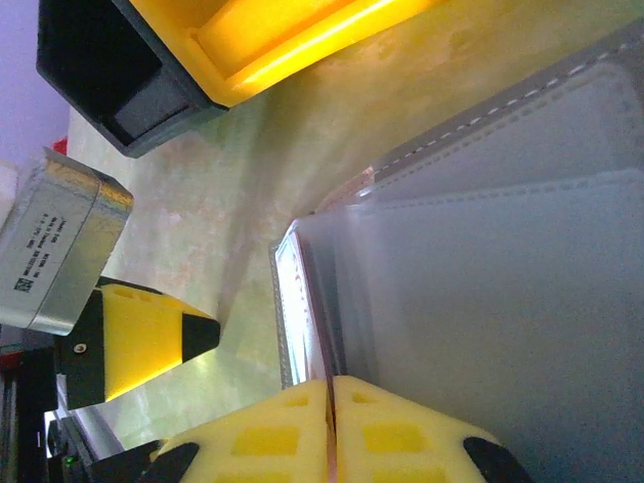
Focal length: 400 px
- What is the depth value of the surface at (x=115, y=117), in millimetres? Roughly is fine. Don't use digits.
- two hundred twenty-six millimetres
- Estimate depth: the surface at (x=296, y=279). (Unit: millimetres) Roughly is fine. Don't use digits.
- one hundred fifty-three millimetres
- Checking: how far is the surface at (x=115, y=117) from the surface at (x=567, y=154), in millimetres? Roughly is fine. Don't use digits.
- two hundred twenty-six millimetres
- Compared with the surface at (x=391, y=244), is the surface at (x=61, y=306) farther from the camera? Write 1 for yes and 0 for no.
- 0
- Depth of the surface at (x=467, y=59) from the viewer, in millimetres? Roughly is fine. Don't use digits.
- one hundred fifteen millimetres
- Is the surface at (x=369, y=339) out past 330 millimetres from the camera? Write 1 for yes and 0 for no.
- 0
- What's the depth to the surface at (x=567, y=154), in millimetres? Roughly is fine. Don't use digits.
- ninety-seven millimetres
